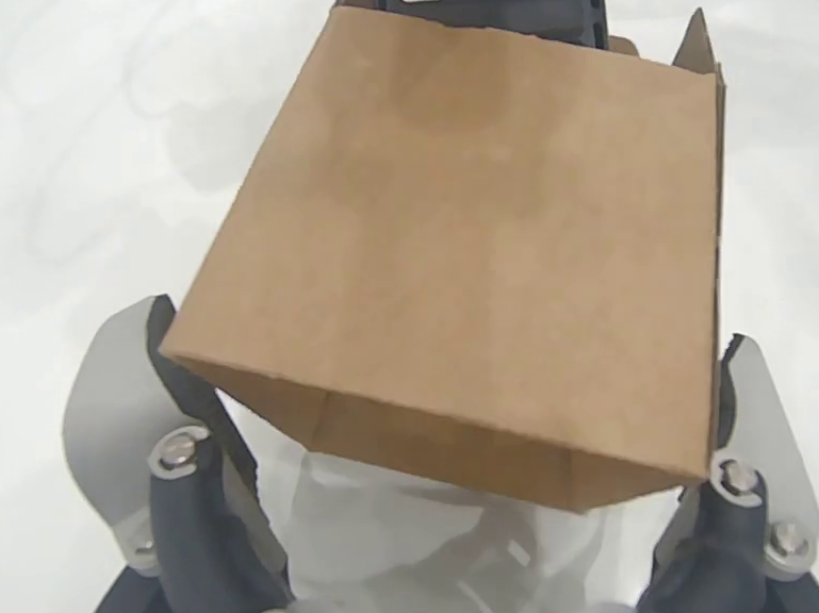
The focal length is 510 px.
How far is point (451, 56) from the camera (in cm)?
10.5
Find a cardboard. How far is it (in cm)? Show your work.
Pixel: (460, 270)
Endpoints: (222, 227), (717, 268)
Size in the image = sqrt((717 - 222)^2 + (268 - 227)^2) = 497 px
Physical size ≈ 8.6 cm
Depth = focal length * physical size / size in the image = 510 * 8.6 / 497 = 8.8 cm
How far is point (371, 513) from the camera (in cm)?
13.9
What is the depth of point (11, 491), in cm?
13.2
